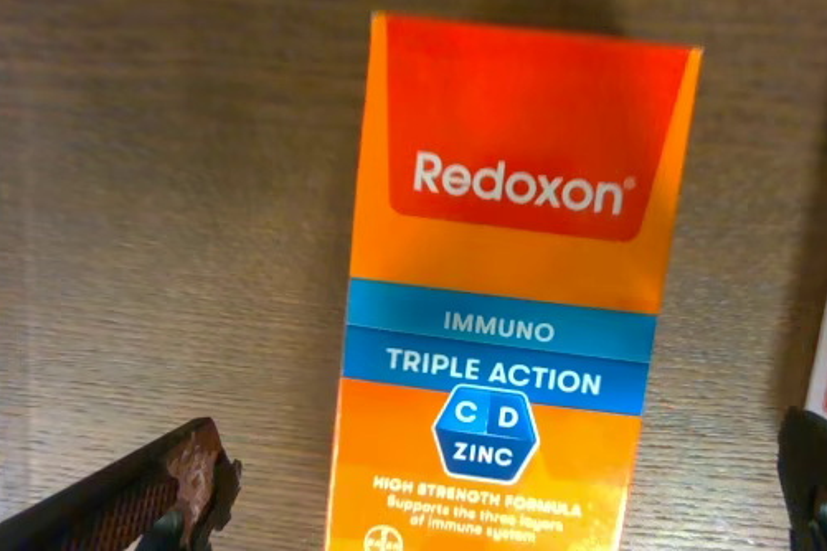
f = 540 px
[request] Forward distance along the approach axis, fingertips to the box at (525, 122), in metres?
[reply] 0.041 m.
